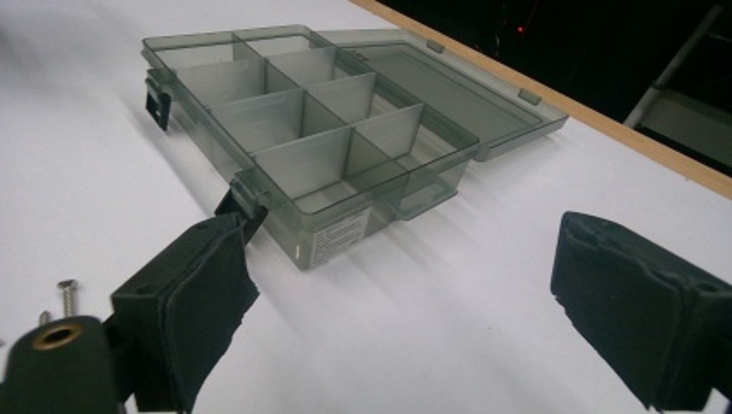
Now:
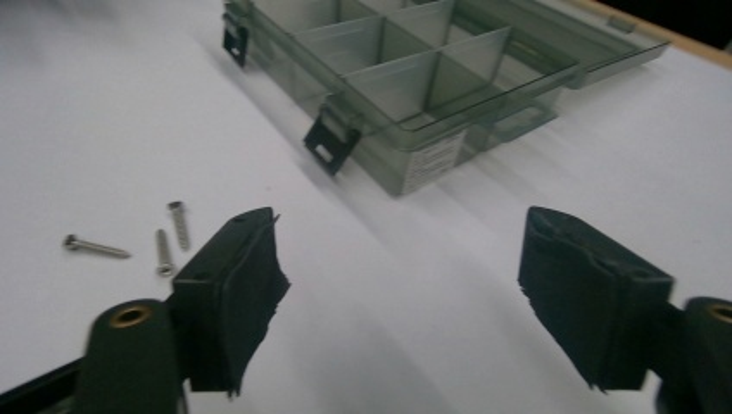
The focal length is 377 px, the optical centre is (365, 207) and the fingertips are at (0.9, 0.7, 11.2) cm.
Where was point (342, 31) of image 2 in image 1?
[264, 103]
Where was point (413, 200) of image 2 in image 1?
[322, 273]
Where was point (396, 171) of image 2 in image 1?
[307, 243]
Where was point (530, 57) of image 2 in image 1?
[442, 131]
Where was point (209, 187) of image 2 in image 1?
[110, 261]
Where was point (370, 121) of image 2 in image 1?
[275, 200]
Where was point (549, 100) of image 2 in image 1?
[451, 178]
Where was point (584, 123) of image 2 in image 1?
[492, 191]
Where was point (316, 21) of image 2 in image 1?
[244, 87]
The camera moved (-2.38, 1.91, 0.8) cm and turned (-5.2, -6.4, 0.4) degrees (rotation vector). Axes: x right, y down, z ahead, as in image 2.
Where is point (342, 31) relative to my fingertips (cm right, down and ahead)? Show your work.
Match in image 1: (264, 103)
Lens distortion: small
With the camera's turn undone = (264, 103) rotated by (5.2, 6.4, -0.4) degrees = (305, 69)
Disparity in y = 69 - 31 = 38 px
Pixels from centre = 69 - 207 = -138 px
Depth = (focal length · move down - pixels from centre · move ahead) / disparity = (377 · 1.91 - (-138) · 0.8) / 38 = (720.07 - (-110.4)) / 38 = 830.47 / 38 = 21.9 cm
Right of the camera = (x - centre x) · depth / focal length = (342 - 365) · 21.9 / 377 = -1.3 cm
Down from the camera = (y - centre y) · depth / focal length = (31 - 207) · 21.9 / 377 = -10.2 cm
From the fingertips = (right, down, depth) - fingertips = (-1.3, -10.2, 21.9) - (0.9, 0.7, 11.2) = (-2.2, -10.9, 10.7) cm
Between the fingers? no
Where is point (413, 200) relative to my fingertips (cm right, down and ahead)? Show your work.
Match in image 1: (322, 273)
Lens distortion: small
With the camera's turn undone = (322, 273) rotated by (5.2, 6.4, -0.4) degrees = (365, 238)
Disparity in x = 365 - 413 = -48 px
Pixels from centre = 365 - 365 = 0 px
Depth = (focal length · move right - pixels from centre · move ahead) / disparity = (377 · (-2.38) - 0 · 0.8) / (-48) = (-897.26 - 0) / (-48) = -897.26 / (-48) = 18.7 cm
Right of the camera = (x - centre x) · depth / focal length = (413 - 365) · 18.7 / 377 = 2.4 cm
Down from the camera = (y - centre y) · depth / focal length = (200 - 207) · 18.7 / 377 = -0.3 cm
From the fingertips = (right, down, depth) - fingertips = (2.4, -0.3, 18.7) - (0.9, 0.7, 11.2) = (1.5, -1.0, 7.5) cm
Between the fingers? no
